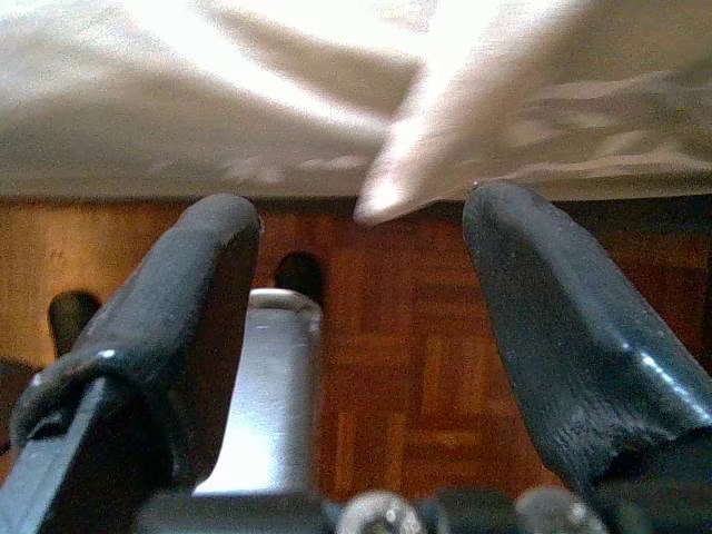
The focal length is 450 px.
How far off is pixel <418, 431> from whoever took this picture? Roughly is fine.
Around 715mm.
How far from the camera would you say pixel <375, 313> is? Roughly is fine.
676mm from the camera.
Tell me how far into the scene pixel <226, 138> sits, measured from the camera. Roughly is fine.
Roughly 223mm from the viewpoint.
